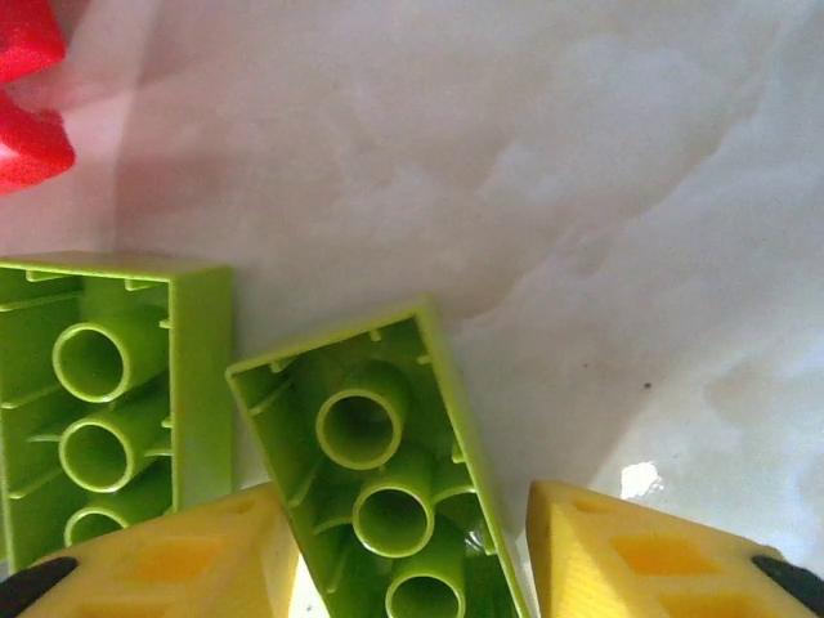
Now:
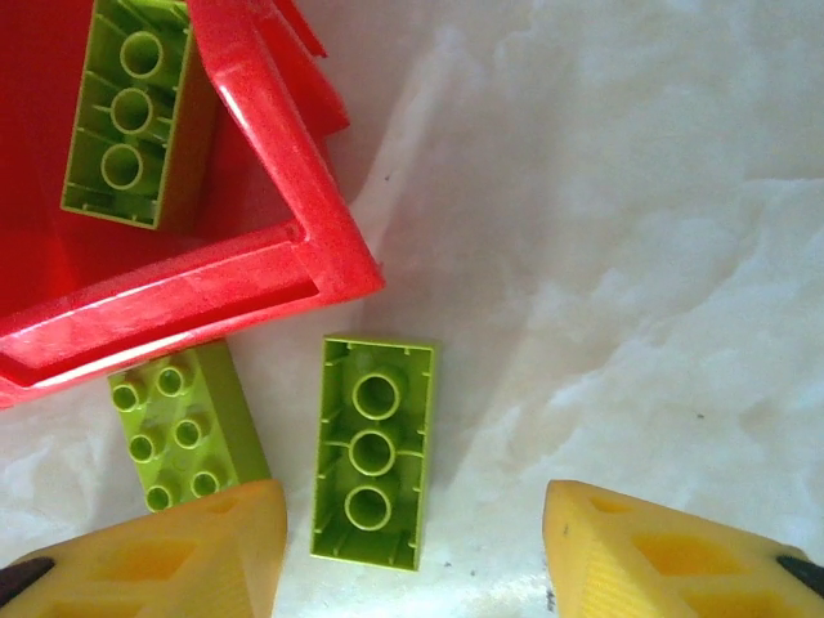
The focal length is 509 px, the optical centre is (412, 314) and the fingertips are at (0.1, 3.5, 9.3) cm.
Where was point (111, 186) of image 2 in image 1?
out of view
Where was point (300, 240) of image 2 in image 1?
out of view
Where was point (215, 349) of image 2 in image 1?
out of view
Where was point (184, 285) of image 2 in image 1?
out of view
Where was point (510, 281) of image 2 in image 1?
[348, 163]
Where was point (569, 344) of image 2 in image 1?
[444, 271]
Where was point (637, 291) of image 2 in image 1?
[556, 182]
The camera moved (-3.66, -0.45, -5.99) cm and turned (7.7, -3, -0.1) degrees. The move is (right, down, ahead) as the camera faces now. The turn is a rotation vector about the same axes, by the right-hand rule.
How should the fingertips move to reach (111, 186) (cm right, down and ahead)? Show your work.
In image 1: out of view, so can't triangulate
Estimated depth ≈ 14.3 cm
Right of the camera ≈ -8.6 cm
Down from the camera ≈ -3.7 cm
From the fingertips = (right, down, depth) - fingertips = (-8.6, -3.7, 14.3) - (0.1, 3.5, 9.3) = (-8.7, -7.2, 5.0) cm
Would closing now pinch that exact spot? no
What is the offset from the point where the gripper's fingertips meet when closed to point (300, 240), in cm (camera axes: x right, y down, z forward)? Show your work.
In image 1: out of view, so can't triangulate
Estimated depth ≈ 11.5 cm
Right of the camera = (x - centre x) × depth / focal length = (300 - 412) × 11.5 / 509 = -2.5 cm
Down from the camera = (y - centre y) × depth / focal length = (240 - 314) × 11.5 / 509 = -1.7 cm
From the fingertips = (right, down, depth) - fingertips = (-2.5, -1.7, 11.5) - (0.1, 3.5, 9.3) = (-2.6, -5.2, 2.2) cm
Would closing now pinch that exact spot? no
